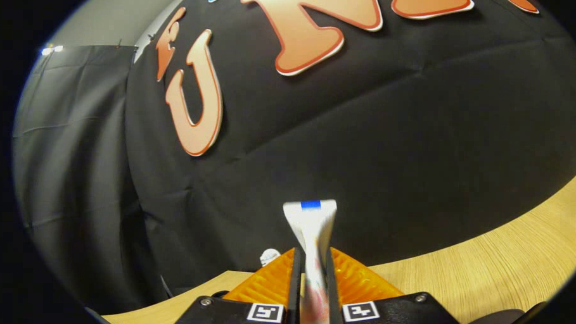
Report the depth value at point (165, 109). Reply in plain English.
I'd estimate 550 millimetres.
For this image, determine the depth of point (345, 121). Reply in plain English.
Estimated at 257 millimetres.
If I'm looking through this camera, how far away is point (445, 233)? Reply in plain English.
Roughly 208 millimetres from the viewpoint.
How far off is point (232, 41) from whoever took this picture? Reply in plain English.
It's roughly 338 millimetres from the lens.
What depth would a depth sensor at the camera report for point (256, 90)? Reply in plain English.
Roughly 326 millimetres.
